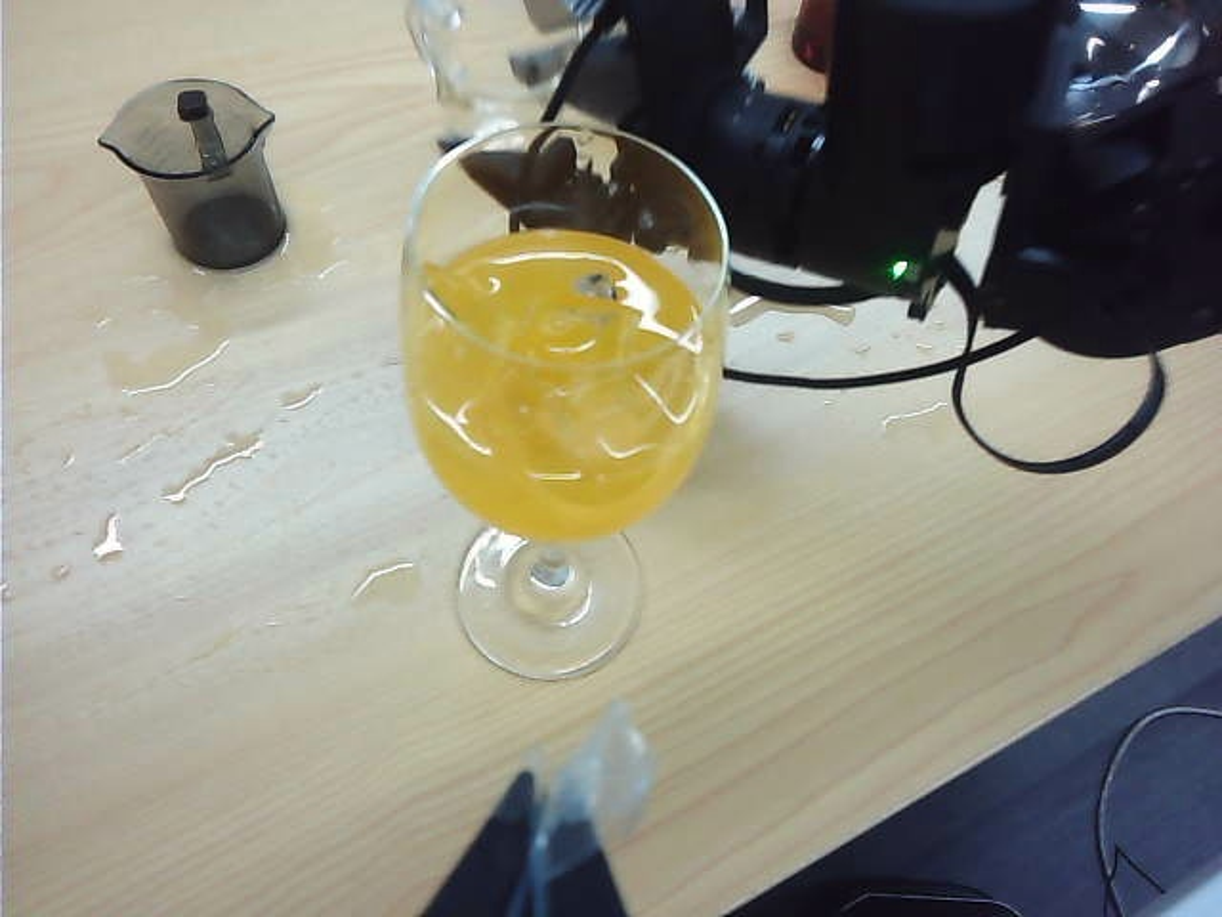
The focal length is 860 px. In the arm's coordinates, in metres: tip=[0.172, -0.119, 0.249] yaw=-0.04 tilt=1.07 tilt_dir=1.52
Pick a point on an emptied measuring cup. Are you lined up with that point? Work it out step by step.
Emptied measuring cup: pixel (193, 134)
Going straight down, the gripper lands: below the image
Error right in the image: about -0.183 m
Error up in the image: about 0.307 m
Image right, in the arm's axes = (cos(yaw), sin(yaw)) = (cos(-0.04), sin(-0.04)) = (0.999, -0.040)
Image up, in the arm's axes = (-sin(yaw), cos(yaw)) = (0.040, 0.999)
Move = error right * image right + error up * image up = -0.183 * (0.999, -0.040) + 0.307 * (0.040, 0.999) = (-0.171, 0.314) m
New position = tip + move = (0.172, -0.119) + (-0.171, 0.314) = (0.001, 0.195) m
Length of the move = sqrt((-0.171)^2 + 0.314^2) = 0.358 m
Lined up (within 0.02 m)? 0.358 >= 0.02, so no
